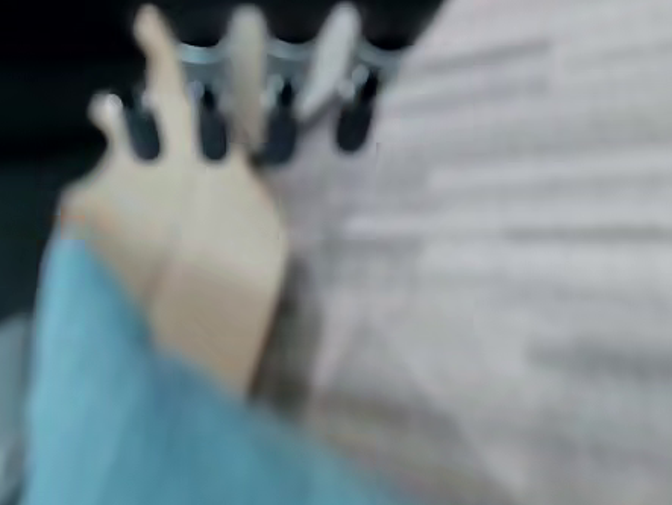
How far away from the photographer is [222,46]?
0.119m

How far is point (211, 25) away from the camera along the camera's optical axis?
99 millimetres

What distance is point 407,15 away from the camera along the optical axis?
0.268ft

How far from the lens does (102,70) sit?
0.190ft

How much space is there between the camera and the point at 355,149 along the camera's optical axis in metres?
0.144

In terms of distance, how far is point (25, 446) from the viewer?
128 mm

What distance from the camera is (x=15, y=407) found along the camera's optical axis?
11.6 cm

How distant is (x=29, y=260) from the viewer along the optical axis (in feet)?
0.291

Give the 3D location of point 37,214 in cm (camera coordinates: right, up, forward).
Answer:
(-5.4, 0.7, 8.0)
